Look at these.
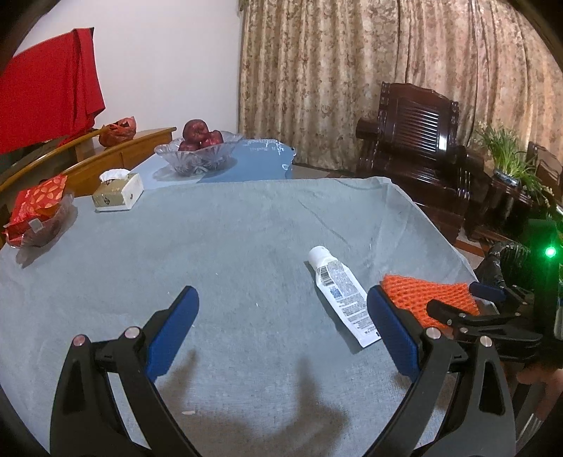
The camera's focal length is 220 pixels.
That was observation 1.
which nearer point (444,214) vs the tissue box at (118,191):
the tissue box at (118,191)
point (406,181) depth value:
43 inches
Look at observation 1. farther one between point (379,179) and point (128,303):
point (379,179)
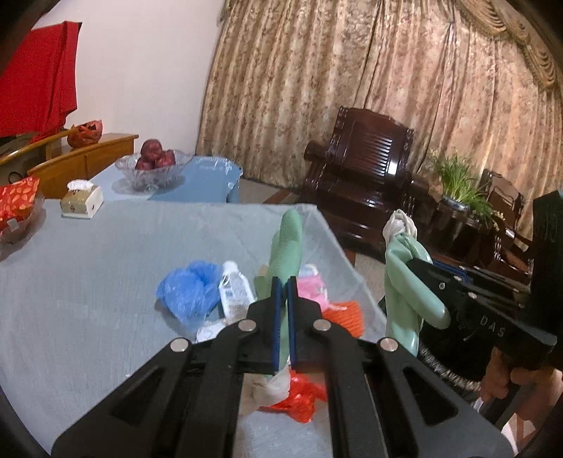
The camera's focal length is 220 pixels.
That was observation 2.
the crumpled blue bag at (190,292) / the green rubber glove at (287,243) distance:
6 inches
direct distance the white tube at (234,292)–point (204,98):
102 inches
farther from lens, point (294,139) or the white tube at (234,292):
point (294,139)
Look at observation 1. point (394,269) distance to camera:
10 inches
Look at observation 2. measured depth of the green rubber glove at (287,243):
6 inches
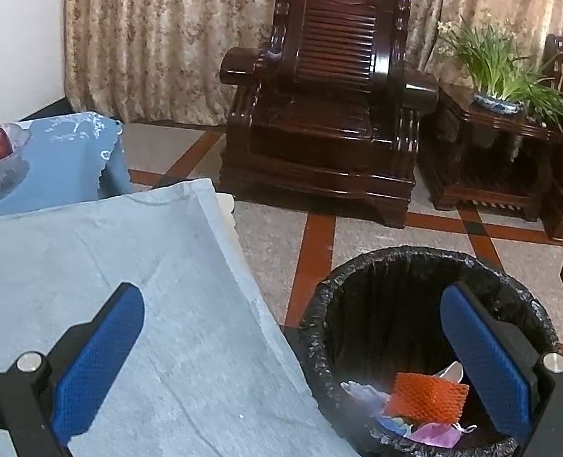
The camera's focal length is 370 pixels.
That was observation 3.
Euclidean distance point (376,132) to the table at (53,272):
50 inches
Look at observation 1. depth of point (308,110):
76 inches
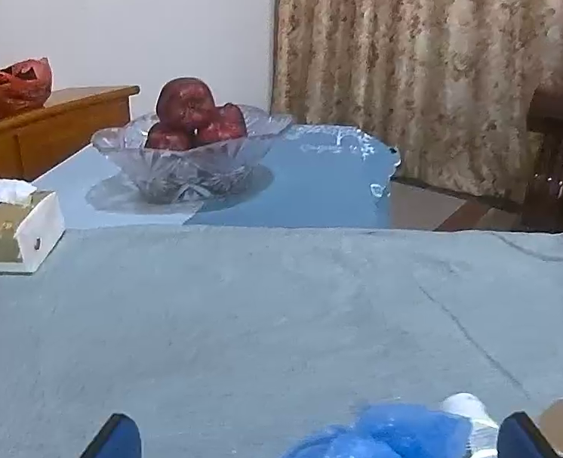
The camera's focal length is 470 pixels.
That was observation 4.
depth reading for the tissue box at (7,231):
16 inches
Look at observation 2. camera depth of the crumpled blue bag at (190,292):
10 inches
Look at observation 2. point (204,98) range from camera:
82 inches
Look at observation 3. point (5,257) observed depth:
18 inches
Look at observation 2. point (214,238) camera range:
17 inches
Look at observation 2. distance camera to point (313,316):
3 inches
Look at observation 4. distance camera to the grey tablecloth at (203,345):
12 inches
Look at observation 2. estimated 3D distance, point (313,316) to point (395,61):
91 inches
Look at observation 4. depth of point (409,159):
88 inches
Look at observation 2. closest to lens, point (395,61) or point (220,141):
point (395,61)
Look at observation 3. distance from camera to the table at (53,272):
18 inches
